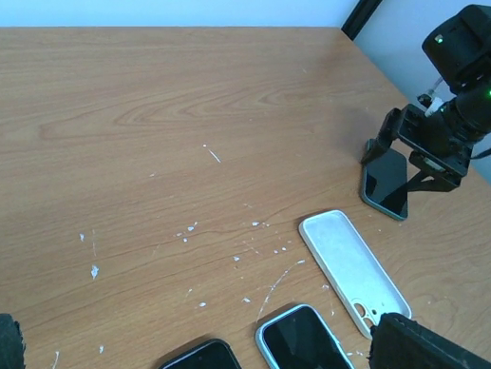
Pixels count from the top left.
Question: Based on this wrist cam shot, is the phone case at pixel [343, 256] left of where the TCP is now?
Answer: no

Question: After going 30 inches forward, am I still short of the phone case at pixel [343, 256]?
Answer: no

